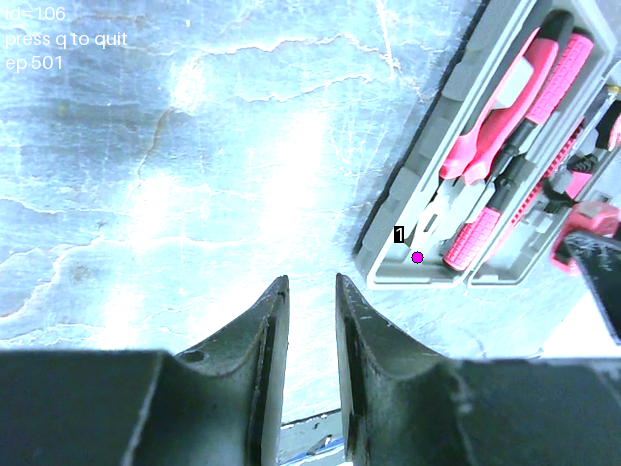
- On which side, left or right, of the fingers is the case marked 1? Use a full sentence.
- With respect to the fingers, the case marked 1 is located on the right.
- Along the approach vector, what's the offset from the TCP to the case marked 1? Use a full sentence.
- Depth-wise, along the approach, the case marked 1 lies in front of the fingers by 9.1 centimeters.
